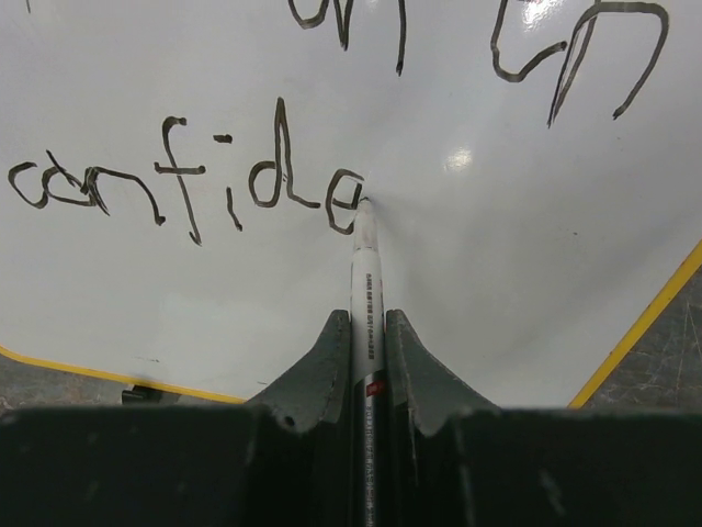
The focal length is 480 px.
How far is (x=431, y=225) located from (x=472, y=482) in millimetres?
161

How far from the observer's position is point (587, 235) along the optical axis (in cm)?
17.7

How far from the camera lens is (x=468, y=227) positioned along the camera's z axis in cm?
18.4

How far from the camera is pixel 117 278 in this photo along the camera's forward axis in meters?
0.236

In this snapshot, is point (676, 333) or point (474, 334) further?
point (676, 333)

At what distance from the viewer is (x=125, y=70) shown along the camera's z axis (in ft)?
0.536

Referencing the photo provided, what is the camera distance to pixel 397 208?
0.183m

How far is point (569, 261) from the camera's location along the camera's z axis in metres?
0.186

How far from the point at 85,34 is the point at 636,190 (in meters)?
0.193

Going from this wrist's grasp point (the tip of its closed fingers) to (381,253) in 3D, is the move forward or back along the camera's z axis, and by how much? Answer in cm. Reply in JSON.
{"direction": "forward", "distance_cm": 5.0}

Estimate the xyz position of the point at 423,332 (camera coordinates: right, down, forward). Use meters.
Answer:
(0.036, 0.034, 0.230)

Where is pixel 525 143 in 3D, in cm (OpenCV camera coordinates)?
(5.9, -4.0, 15.6)

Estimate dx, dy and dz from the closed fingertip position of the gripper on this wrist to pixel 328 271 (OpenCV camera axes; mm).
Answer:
(-17, -14, 63)

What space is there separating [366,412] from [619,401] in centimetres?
31.5

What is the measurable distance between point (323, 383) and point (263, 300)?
5.92 inches

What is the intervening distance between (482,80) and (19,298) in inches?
10.09

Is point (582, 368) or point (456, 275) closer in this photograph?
point (456, 275)

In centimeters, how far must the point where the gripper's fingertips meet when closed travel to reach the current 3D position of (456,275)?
6.6

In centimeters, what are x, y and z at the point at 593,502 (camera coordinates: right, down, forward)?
(1.5, 1.5, 2.8)

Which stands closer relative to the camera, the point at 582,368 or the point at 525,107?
the point at 525,107

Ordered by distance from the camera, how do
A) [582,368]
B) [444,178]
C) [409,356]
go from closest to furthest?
[409,356], [444,178], [582,368]

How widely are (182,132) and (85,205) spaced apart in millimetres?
66

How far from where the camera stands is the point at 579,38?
0.133 m

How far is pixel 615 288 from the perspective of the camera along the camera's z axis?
7.54 inches

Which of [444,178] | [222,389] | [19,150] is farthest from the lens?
[222,389]

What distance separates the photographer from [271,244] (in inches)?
8.12

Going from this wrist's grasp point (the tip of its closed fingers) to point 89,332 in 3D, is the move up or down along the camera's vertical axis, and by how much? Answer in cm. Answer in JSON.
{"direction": "down", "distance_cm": 2.1}
